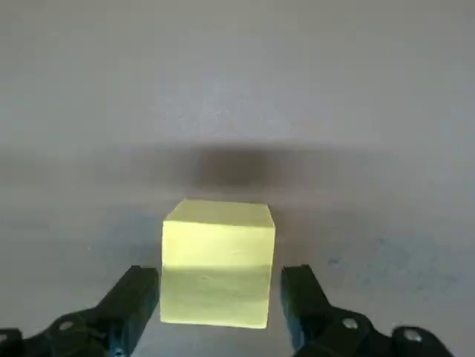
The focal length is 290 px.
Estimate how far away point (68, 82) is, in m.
0.203
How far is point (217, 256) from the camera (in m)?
0.156
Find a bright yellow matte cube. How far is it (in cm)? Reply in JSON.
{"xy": [218, 243], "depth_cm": 15.5}
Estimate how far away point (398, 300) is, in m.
0.224
